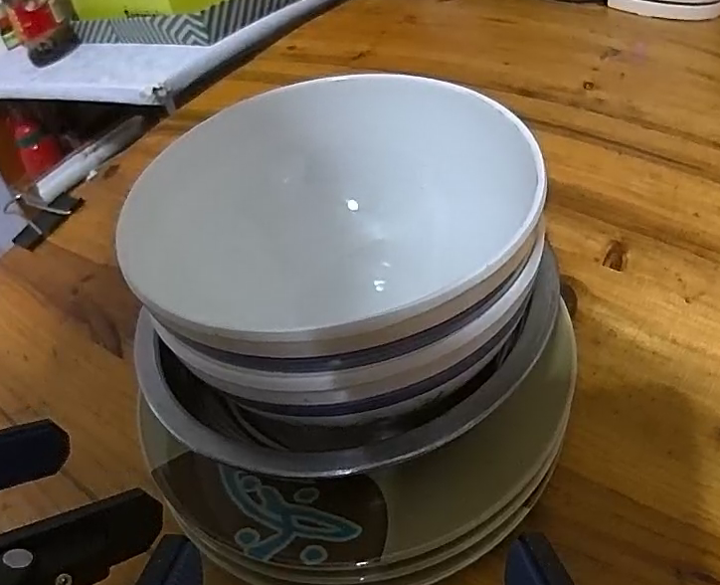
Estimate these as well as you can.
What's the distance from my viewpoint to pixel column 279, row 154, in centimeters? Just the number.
19.6
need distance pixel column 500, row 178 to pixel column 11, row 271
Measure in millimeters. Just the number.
321
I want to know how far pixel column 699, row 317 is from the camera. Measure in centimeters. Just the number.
22.6
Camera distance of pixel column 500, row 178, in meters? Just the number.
0.161
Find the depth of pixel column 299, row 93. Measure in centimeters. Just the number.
19.5
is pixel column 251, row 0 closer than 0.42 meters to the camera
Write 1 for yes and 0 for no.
0
